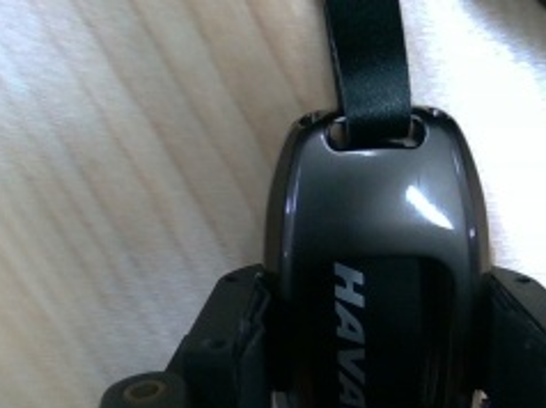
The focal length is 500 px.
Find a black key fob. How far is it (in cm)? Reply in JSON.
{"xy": [375, 221], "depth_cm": 7.7}
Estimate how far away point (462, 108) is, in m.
0.096
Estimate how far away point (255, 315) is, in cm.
7.9
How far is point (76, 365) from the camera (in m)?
0.116
